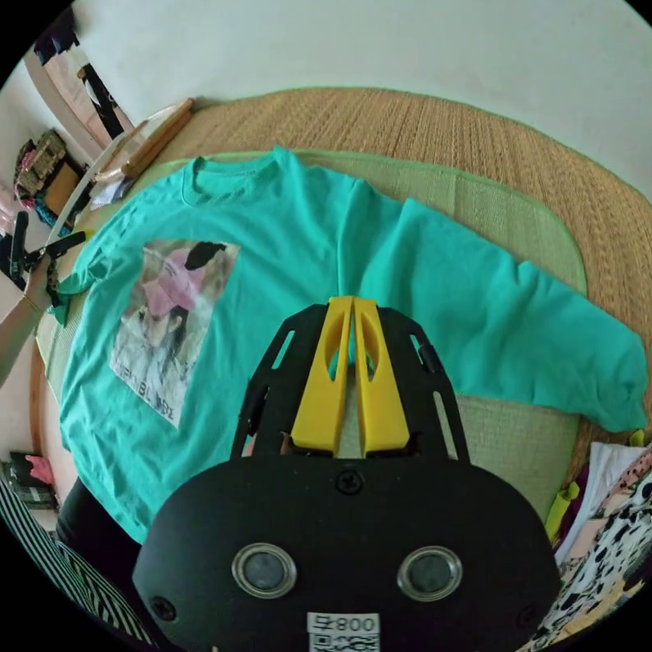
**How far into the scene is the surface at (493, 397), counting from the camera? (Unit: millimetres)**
200

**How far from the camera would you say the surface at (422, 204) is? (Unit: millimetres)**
273

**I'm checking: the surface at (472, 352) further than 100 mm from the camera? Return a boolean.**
true

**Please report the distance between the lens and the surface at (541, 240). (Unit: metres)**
0.222

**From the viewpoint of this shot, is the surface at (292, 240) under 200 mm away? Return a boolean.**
false

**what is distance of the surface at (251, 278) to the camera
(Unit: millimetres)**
302

